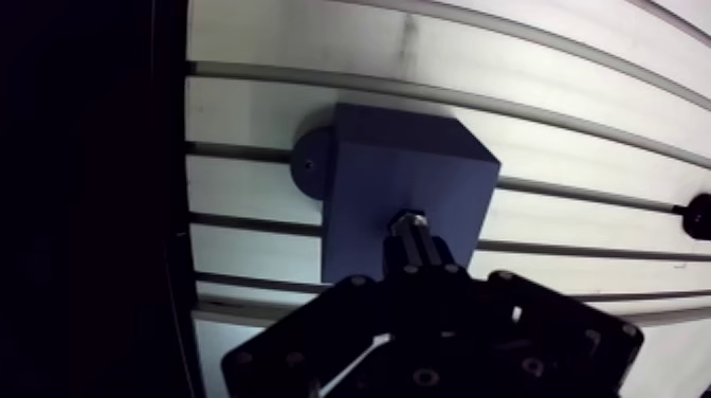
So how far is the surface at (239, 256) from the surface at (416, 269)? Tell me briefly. approx 17.2 centimeters
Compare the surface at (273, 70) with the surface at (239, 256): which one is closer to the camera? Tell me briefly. The surface at (273, 70), it seems.
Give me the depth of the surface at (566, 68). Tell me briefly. 22.1 centimeters.
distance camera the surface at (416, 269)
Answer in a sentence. The surface at (416, 269) sits about 13.6 centimeters away.
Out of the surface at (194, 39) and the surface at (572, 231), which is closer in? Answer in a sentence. It's the surface at (194, 39).
